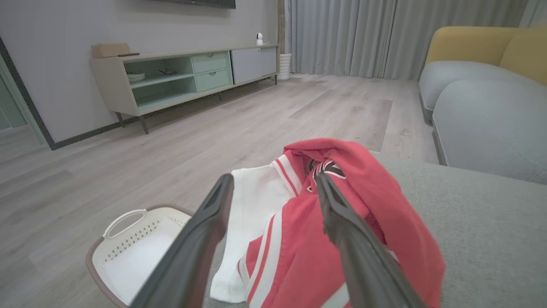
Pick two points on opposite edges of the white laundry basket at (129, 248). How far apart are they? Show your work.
Physical size ≈ 23.9 cm
Opposite edges: (101, 289), (159, 205)
Apparent size = √((159 - 101)² + (289 - 205)²) = 102 px
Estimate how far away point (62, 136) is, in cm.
132.3
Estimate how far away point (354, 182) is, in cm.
14.9
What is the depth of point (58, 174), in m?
1.054
